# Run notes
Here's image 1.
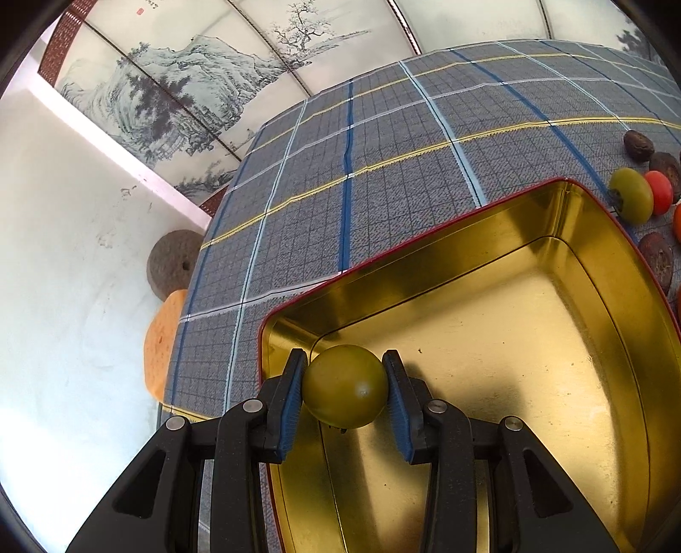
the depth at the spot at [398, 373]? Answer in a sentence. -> Along the camera's viewing axis, the spot at [398, 373] is 3.8 in out.
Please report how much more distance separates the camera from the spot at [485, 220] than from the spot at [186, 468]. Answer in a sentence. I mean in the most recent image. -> Measured from the camera, the spot at [485, 220] sits behind the spot at [186, 468] by 1.8 in.
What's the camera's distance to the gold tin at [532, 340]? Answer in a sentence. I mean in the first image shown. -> The range from the camera to the gold tin at [532, 340] is 4.1 in.
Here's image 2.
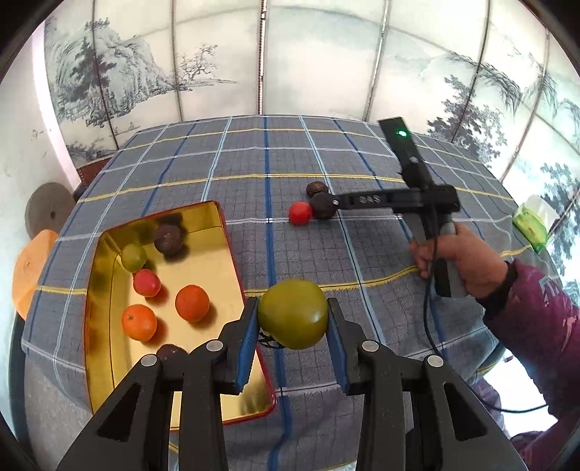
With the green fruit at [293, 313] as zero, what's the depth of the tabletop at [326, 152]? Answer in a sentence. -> Relative to the green fruit at [293, 313], the tabletop at [326, 152] is further back by 13.6 in.
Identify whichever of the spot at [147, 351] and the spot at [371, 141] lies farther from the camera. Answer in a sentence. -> Of the two, the spot at [147, 351] and the spot at [371, 141], the farther is the spot at [371, 141].
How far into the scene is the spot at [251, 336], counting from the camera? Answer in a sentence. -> In this image, the depth of the spot at [251, 336] is roughly 3.6 in.
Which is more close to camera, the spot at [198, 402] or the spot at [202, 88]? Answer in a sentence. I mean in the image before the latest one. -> Checking the spot at [198, 402] against the spot at [202, 88], the one with less depth is the spot at [198, 402].
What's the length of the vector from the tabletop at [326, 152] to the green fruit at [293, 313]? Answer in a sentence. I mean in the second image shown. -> As the crow flies, the tabletop at [326, 152] to the green fruit at [293, 313] is 16.7 in.
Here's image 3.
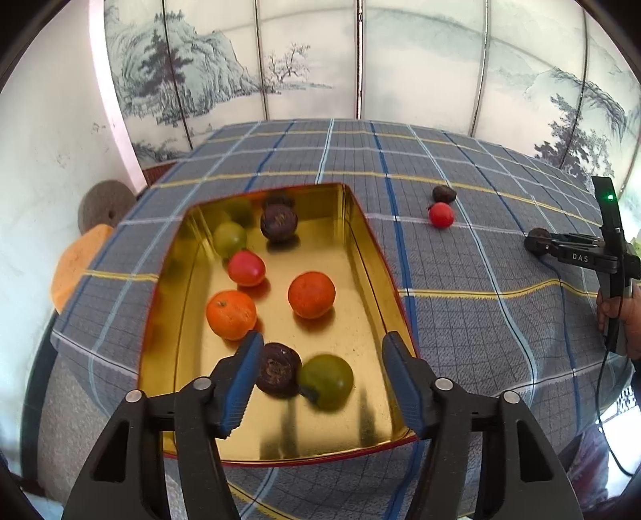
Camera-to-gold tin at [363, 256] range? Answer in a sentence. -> The camera sees the gold tin at [363, 256] at a depth of 9.0 in.
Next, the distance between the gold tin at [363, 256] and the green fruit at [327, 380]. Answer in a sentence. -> Going straight from the gold tin at [363, 256] to the green fruit at [327, 380] covers 4.9 in.
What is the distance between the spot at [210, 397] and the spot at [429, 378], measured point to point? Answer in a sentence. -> Measured point to point, the spot at [210, 397] and the spot at [429, 378] are 3.0 in apart.
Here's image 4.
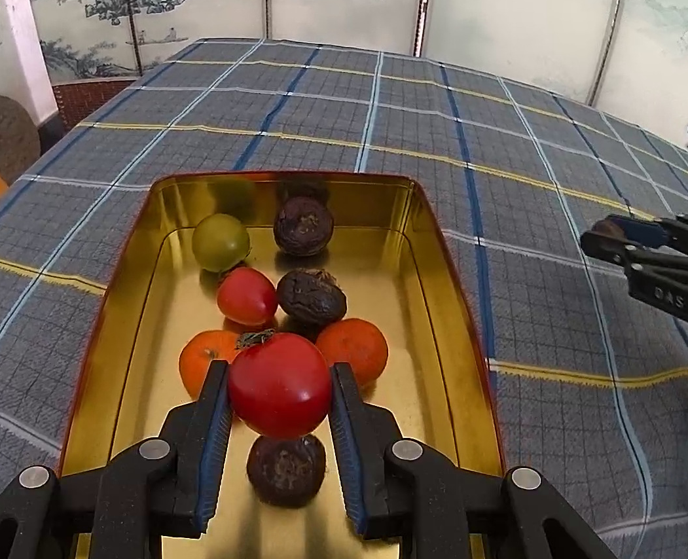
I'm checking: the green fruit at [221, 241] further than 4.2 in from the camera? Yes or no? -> Yes.
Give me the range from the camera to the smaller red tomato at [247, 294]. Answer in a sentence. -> By my estimate, the smaller red tomato at [247, 294] is 8.4 in from the camera.
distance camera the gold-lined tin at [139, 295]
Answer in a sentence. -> The distance between the lens and the gold-lined tin at [139, 295] is 8.5 in.
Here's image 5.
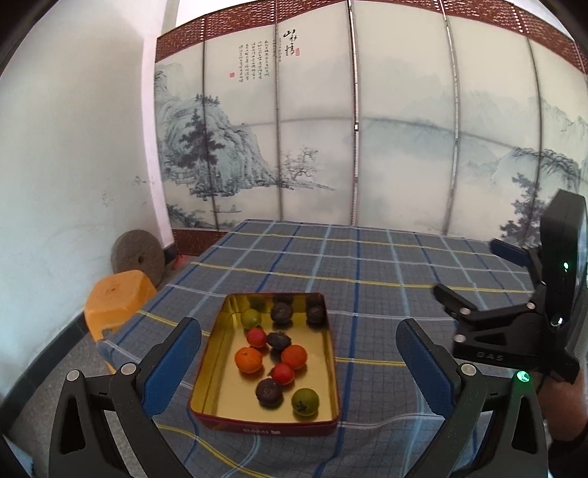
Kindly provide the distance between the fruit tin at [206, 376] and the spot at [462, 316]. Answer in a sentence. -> The spot at [462, 316] lies at a distance from the fruit tin at [206, 376] of about 12.4 in.
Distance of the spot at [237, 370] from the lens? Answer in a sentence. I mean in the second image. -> The z-distance from the camera to the spot at [237, 370] is 2.6 in.
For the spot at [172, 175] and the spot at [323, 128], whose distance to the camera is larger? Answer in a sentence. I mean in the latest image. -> From the camera's viewpoint, the farther of the spot at [172, 175] and the spot at [323, 128] is the spot at [172, 175].
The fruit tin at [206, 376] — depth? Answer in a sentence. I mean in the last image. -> The fruit tin at [206, 376] has a depth from the camera of 10.4 in.
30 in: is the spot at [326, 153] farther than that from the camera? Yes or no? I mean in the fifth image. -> Yes.
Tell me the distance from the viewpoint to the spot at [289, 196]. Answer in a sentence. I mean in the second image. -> Measured from the camera, the spot at [289, 196] is 13.7 in away.
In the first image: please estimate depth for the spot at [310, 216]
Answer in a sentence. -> By my estimate, the spot at [310, 216] is 9.2 in from the camera.
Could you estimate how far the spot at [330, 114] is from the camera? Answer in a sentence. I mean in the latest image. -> The camera sees the spot at [330, 114] at a depth of 39.8 in.
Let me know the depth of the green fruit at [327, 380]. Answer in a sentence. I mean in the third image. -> The estimated depth of the green fruit at [327, 380] from the camera is 5.5 in.
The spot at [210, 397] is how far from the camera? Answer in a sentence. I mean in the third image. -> The spot at [210, 397] appears at a camera distance of 2.7 in.
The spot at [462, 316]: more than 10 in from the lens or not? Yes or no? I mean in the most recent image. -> No.
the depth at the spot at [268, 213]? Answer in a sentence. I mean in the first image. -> In camera coordinates, the spot at [268, 213] has a depth of 10.8 in.
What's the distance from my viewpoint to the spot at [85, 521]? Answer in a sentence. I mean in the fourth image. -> In camera coordinates, the spot at [85, 521] has a depth of 2.1 in.
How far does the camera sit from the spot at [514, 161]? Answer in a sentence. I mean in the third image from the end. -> The z-distance from the camera to the spot at [514, 161] is 18.4 in.
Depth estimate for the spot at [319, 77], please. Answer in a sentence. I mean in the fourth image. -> The camera sees the spot at [319, 77] at a depth of 19.4 in.
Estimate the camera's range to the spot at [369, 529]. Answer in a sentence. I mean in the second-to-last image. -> The spot at [369, 529] appears at a camera distance of 2.5 in.
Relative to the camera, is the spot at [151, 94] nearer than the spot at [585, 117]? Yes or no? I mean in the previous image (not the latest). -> Yes.
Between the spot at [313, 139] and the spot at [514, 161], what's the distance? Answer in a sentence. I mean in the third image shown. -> The segment joining the spot at [313, 139] and the spot at [514, 161] has a length of 21.3 in.
